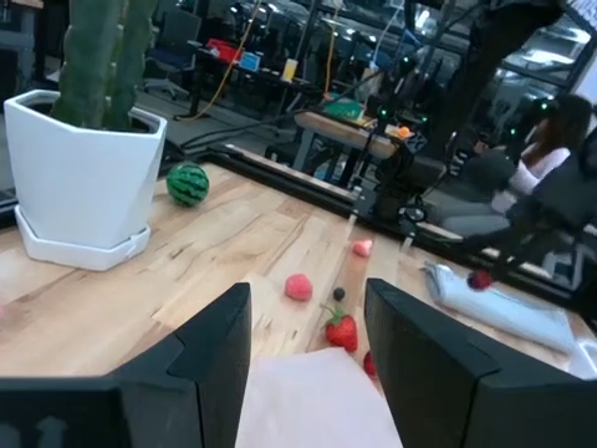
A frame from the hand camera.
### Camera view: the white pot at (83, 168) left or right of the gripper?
left

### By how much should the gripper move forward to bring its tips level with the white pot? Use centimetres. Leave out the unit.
23.9

